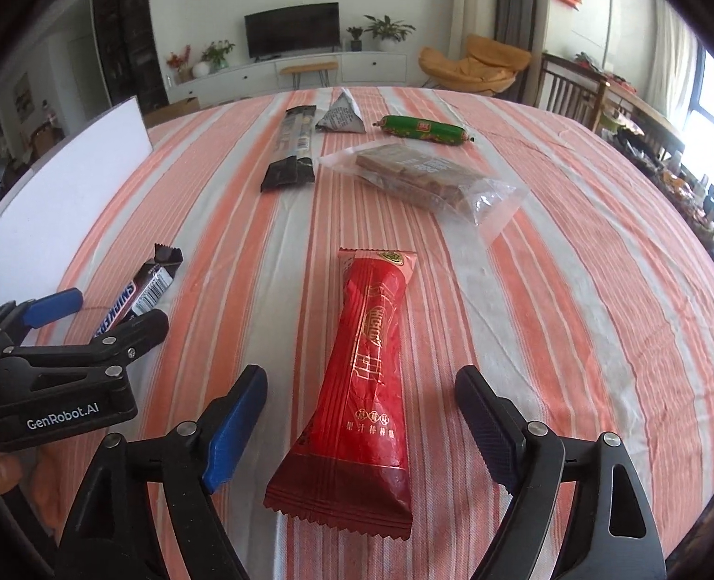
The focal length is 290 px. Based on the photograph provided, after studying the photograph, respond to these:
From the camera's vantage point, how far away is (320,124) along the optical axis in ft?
0.938

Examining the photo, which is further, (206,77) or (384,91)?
(206,77)

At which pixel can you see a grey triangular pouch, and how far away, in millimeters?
(340,113), 275 millimeters

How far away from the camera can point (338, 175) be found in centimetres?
22.8

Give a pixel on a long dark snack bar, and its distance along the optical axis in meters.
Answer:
(291, 146), 0.242 meters

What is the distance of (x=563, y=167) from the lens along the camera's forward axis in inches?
10.34

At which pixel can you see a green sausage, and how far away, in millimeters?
(422, 130), 263 millimeters

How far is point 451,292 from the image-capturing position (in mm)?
150

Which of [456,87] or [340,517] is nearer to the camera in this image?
[340,517]

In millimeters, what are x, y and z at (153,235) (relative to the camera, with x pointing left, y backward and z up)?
(169, -192, 45)

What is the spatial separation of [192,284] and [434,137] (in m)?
0.265

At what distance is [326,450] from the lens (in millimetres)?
71

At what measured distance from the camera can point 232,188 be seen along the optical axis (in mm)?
226

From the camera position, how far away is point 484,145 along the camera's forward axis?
0.913 ft

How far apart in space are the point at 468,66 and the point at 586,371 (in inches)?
94.23

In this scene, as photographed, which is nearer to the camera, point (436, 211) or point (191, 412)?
point (191, 412)

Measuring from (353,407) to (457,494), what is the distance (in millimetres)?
62

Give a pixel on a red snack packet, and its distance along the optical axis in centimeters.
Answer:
[367, 372], 8.9 centimeters

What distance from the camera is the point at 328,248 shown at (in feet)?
0.568

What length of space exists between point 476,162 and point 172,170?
340mm

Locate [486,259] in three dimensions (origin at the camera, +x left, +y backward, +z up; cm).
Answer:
(-8.0, -16.5, 1.9)
